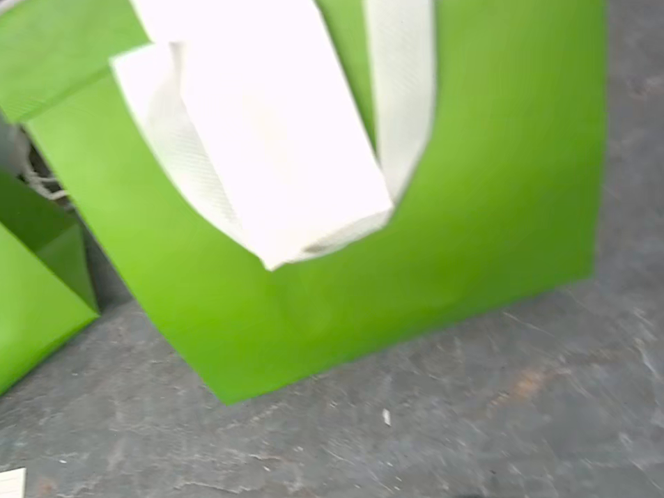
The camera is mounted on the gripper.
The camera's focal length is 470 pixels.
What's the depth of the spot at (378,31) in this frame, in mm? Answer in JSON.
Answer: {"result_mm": 214}
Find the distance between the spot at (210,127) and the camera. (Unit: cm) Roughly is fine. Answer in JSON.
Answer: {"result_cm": 22}
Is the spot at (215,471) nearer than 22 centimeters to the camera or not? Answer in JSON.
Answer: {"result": false}
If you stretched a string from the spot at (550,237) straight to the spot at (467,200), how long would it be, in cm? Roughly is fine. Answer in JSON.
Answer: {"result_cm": 6}
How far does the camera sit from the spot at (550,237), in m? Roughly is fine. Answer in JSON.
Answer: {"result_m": 0.27}
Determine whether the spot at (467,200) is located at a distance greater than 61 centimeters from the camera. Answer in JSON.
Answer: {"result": false}
